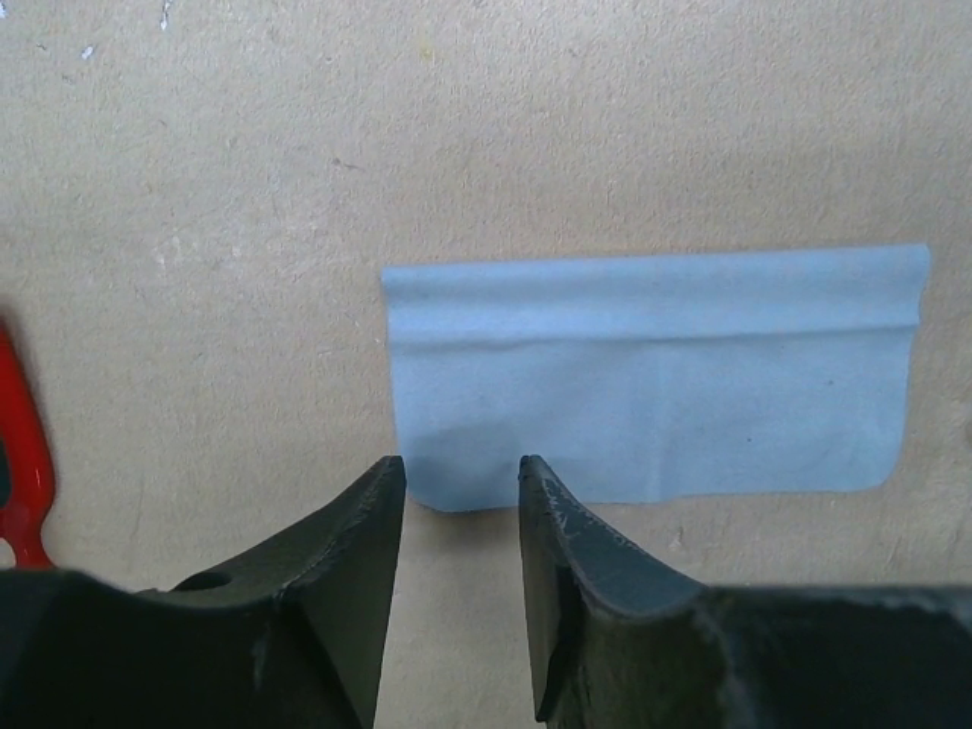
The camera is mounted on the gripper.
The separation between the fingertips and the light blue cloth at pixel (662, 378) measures 5.8 cm.
